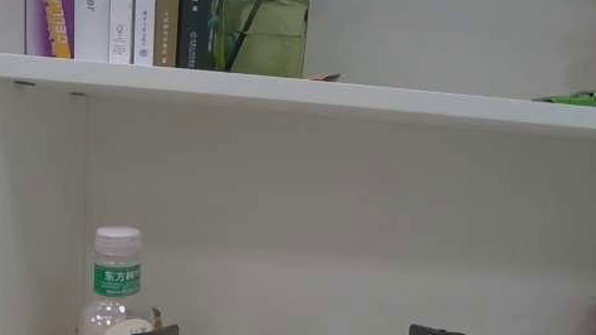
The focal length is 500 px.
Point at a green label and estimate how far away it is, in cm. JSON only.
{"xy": [115, 282], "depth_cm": 43.8}
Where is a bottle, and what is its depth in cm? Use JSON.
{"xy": [263, 22], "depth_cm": 49.8}
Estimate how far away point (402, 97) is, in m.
0.409
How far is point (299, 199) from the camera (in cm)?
65.6
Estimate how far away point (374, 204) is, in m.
0.661
